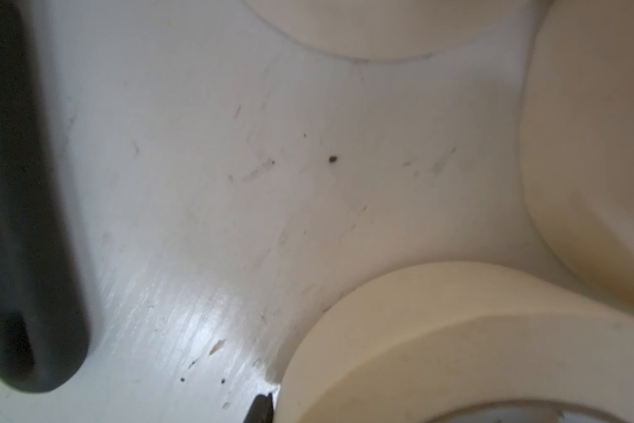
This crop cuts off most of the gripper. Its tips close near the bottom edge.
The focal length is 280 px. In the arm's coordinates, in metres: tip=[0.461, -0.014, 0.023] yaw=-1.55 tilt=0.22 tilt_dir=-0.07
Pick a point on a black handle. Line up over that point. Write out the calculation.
Black handle: at (1, 246)
Where the gripper would land: (308, 388)
Gap right in the image ≈ -0.084 m
Gap up in the image ≈ 0.054 m
Image right, in the arm's axes = (cos(yaw), sin(yaw)) = (cos(-1.55), sin(-1.55)) = (0.021, -1.000)
Image up, in the arm's axes = (-sin(yaw), cos(yaw)) = (1.000, 0.021)
Move = gap right × image right + gap up × image up = -0.084 × (0.021, -1.000) + 0.054 × (1.000, 0.021) = (0.052, 0.085) m
Goal = tip + move = (0.461, -0.014) + (0.052, 0.085) = (0.513, 0.071) m
Length of the move = √(0.052² + 0.085²) = 0.100 m
Lined up to begin with (within 0.02 m)? 0.100 ≥ 0.02, so no
